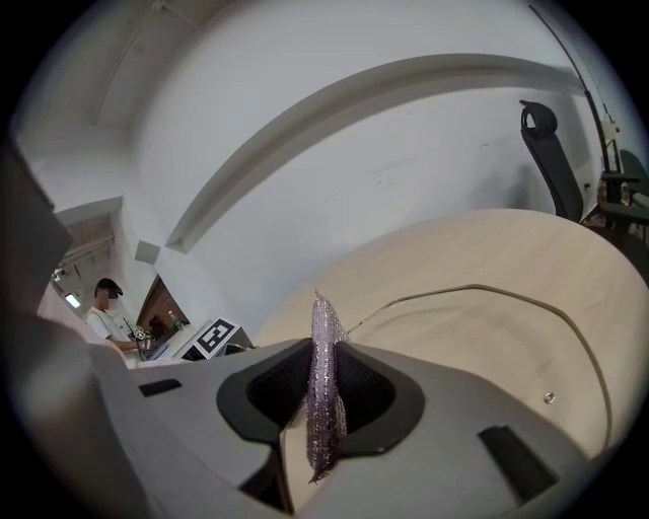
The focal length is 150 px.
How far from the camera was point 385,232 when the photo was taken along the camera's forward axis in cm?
77.8

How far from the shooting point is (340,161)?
27.27 inches

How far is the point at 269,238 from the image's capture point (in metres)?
0.909

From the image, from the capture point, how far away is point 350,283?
496 mm

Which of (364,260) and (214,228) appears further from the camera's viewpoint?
(214,228)

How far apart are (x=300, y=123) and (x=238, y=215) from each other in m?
0.653

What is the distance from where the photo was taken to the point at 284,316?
1.683 feet

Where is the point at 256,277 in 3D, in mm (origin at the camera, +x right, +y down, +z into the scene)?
(-493, 121, 1033)

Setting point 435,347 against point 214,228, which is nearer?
point 435,347

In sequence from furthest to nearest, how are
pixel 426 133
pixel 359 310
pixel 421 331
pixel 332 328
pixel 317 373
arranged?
pixel 426 133
pixel 359 310
pixel 421 331
pixel 332 328
pixel 317 373

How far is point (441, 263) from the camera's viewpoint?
33.4cm

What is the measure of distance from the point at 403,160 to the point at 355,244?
50.5 cm

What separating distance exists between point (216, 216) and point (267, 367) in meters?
1.185

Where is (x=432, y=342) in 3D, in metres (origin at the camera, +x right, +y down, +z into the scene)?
(0.162, 0.124, 0.188)

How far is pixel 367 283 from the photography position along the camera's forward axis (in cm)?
44.5

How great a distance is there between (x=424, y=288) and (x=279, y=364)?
33.4 cm

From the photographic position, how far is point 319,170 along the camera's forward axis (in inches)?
28.54
